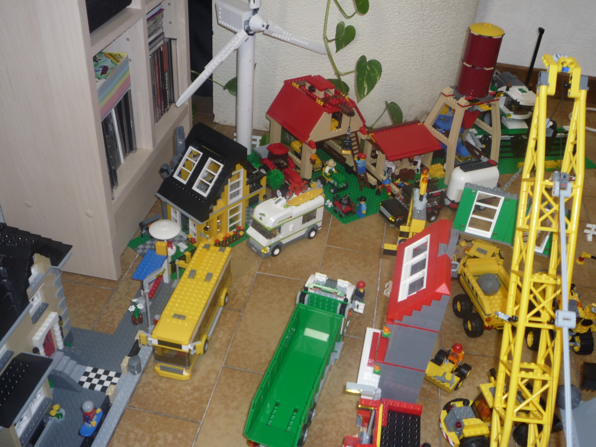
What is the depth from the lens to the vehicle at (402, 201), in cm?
114.3
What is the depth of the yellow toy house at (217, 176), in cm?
104.6
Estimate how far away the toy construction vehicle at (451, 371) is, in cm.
85.3
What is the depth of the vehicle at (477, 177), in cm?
118.2
